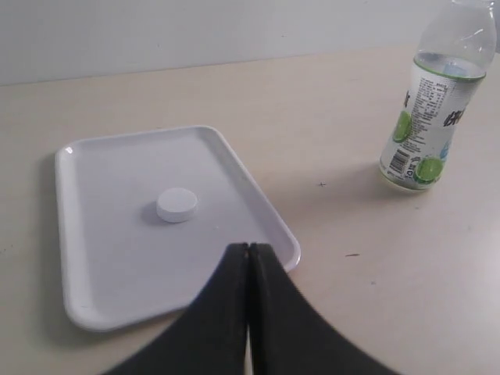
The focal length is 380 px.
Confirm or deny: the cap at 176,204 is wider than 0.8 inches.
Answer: Yes
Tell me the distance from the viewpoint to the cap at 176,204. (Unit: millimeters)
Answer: Roughly 379 millimeters.
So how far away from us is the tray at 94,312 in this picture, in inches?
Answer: The tray at 94,312 sits about 11.5 inches away.
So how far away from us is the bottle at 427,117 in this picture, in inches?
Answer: Looks like 15.6 inches.
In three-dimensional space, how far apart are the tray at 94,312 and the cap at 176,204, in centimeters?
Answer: I get 12.3 centimeters.
